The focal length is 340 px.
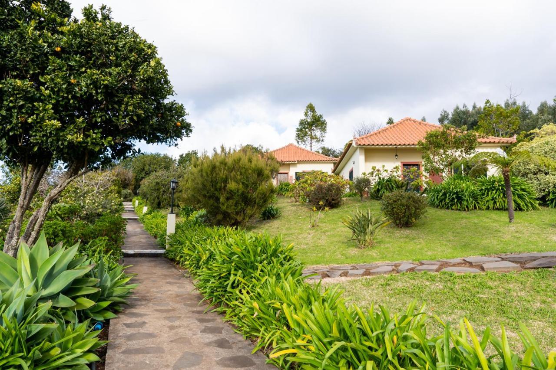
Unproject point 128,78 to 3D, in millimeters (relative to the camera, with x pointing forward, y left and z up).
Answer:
(6109, 2661, 1906)

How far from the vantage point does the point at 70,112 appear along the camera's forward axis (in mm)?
5844

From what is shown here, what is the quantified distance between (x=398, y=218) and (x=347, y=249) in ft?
7.93

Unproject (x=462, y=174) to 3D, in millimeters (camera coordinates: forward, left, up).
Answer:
(13938, -7503, 424)

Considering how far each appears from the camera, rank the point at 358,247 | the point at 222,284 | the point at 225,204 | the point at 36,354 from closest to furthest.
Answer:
the point at 36,354 → the point at 222,284 → the point at 358,247 → the point at 225,204

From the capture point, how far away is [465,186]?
1214 cm

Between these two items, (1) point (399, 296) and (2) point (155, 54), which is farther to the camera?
(2) point (155, 54)

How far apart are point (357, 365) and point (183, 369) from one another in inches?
59.8

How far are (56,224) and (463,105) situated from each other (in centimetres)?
4422

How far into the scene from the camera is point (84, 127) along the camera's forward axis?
6078 mm

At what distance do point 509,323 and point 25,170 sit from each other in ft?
27.4

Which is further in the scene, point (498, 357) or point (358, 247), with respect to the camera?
point (358, 247)

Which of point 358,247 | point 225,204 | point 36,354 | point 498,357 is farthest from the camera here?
point 225,204

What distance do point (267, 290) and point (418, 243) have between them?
6060mm

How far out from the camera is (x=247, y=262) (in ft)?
15.5

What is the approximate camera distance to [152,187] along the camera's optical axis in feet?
77.4

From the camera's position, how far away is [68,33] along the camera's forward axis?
5.84 meters

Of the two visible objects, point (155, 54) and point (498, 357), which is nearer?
point (498, 357)

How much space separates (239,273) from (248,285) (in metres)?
0.23

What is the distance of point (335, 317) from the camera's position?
109 inches

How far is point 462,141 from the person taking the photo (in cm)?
1270

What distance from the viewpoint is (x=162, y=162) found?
4294 cm

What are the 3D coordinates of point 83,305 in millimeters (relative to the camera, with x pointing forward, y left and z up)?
(3656, 2080, -1284)
